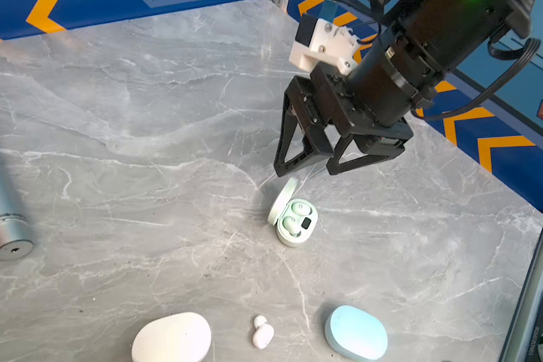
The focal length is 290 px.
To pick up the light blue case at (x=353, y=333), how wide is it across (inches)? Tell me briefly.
Best guess: 2.4 inches.

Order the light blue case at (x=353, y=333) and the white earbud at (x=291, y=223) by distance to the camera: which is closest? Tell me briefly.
The light blue case sits closer.

